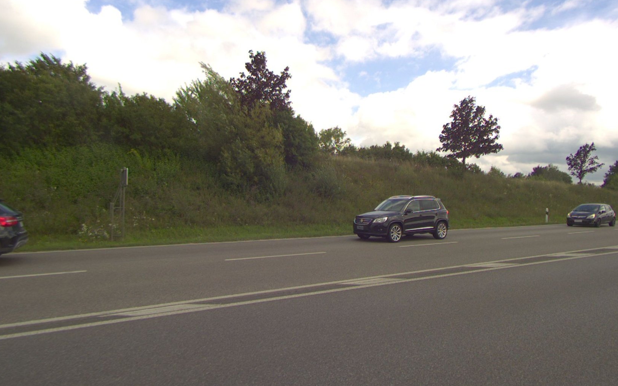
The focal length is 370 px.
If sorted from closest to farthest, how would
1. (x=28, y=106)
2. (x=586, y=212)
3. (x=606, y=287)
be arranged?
(x=606, y=287)
(x=28, y=106)
(x=586, y=212)

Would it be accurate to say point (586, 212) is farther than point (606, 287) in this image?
Yes

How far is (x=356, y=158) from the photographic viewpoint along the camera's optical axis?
29.1 m

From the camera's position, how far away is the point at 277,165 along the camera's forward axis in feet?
65.9

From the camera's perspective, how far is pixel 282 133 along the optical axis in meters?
23.1

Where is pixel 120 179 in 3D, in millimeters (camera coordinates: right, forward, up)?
(-6752, 13153, 469)

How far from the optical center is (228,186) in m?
18.9

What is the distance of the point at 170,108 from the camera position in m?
19.0

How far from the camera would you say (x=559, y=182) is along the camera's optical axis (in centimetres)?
4507

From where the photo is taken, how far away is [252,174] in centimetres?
1934

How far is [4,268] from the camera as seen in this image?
745cm

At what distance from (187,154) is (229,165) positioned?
2.74m

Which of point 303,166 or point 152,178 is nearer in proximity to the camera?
point 152,178

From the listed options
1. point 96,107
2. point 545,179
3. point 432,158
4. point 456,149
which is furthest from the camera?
point 545,179

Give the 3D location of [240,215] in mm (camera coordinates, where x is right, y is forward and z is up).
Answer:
(-3147, 17042, -1009)

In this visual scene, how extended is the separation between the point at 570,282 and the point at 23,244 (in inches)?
437

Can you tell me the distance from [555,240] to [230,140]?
50.5 ft

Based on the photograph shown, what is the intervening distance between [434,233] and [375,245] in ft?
18.2

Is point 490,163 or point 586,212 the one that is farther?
point 490,163

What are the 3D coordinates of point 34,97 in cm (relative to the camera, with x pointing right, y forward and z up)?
(-1256, 1681, 420)

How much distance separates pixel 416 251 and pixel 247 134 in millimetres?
12105

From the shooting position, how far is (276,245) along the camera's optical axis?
11.4 m

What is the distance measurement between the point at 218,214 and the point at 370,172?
545 inches
